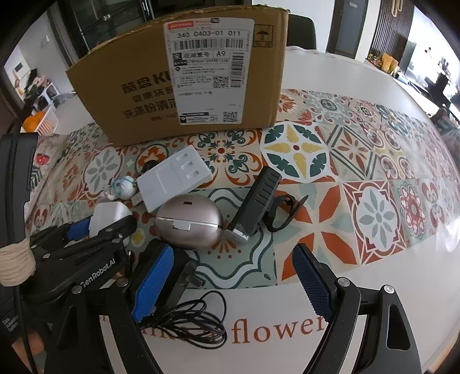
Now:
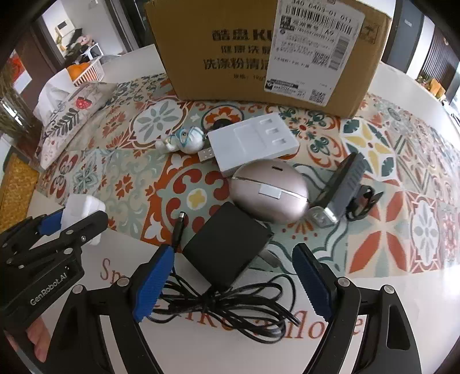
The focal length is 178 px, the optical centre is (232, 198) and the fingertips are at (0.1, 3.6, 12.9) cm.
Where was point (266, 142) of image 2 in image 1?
[182, 178]
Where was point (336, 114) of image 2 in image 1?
[255, 127]
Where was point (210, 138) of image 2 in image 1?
[138, 184]
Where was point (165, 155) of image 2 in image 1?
[111, 203]
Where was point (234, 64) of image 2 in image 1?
[147, 109]
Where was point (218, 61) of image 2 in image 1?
[134, 110]
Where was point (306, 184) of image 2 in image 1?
[217, 210]
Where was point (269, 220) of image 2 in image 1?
[190, 247]
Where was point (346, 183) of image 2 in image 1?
[254, 201]
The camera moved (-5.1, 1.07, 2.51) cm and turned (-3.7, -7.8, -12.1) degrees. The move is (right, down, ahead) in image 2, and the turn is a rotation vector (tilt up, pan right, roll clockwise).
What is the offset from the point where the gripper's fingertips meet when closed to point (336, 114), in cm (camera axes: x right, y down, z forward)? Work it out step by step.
Match in image 1: (255, 127)
Lens distortion: too large to triangulate
Depth by eye ≈ 17.2 cm
Right of the camera ≈ 12.6 cm
Down from the camera ≈ -10.1 cm
From the fingertips = (right, down, depth) − fingertips = (12.6, -10.1, 17.2) − (0.1, 3.6, 12.9) = (12.5, -13.7, 4.3) cm
Between the fingers? no
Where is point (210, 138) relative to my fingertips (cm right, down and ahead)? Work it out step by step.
Match in image 1: (138, 184)
Lens distortion: too large to triangulate
Depth by eye ≈ 16.0 cm
Right of the camera ≈ -2.1 cm
Down from the camera ≈ -5.6 cm
From the fingertips = (right, down, depth) − fingertips = (-2.1, -5.6, 16.0) − (0.1, 3.6, 12.9) = (-2.2, -9.2, 3.1) cm
Between the fingers? no
